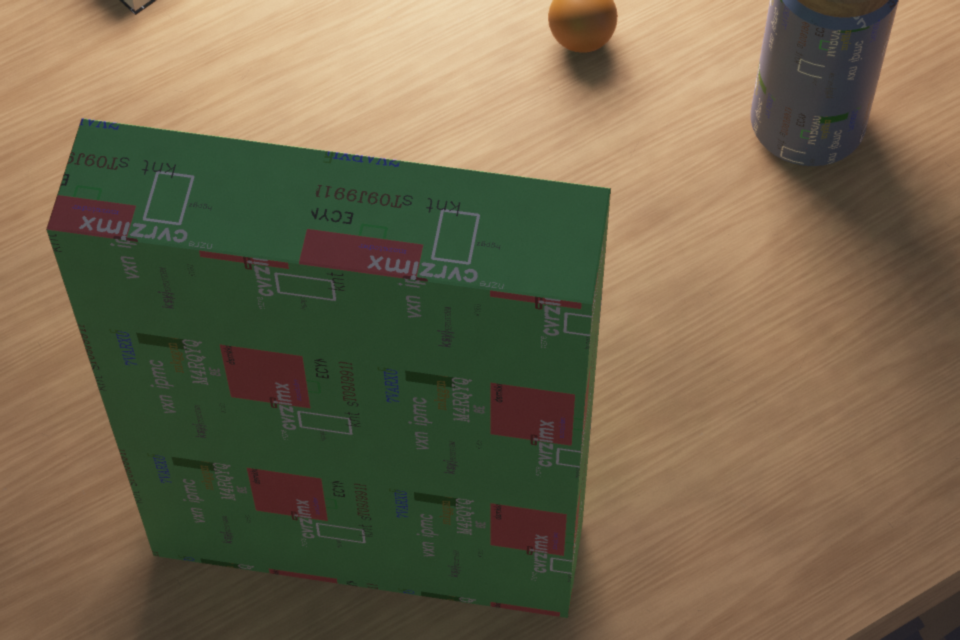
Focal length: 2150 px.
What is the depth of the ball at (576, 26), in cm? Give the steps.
True size ≈ 3.8 cm
Edges: (549, 26), (616, 26)
Apparent size = 616 - 549 = 67 px
Depth = focal length * true size / apparent size = 2150 * 3.8 / 67 = 121.9 cm
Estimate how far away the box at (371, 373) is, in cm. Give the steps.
True size ≈ 21.3 cm
Edges: (81, 335), (592, 403)
Apparent size = sqrt((592 - 81)^2 + (403 - 335)^2) = 516 px
Depth = focal length * true size / apparent size = 2150 * 21.3 / 516 = 88.8 cm
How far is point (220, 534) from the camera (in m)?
1.040
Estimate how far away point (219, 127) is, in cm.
121.1
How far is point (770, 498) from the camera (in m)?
1.092
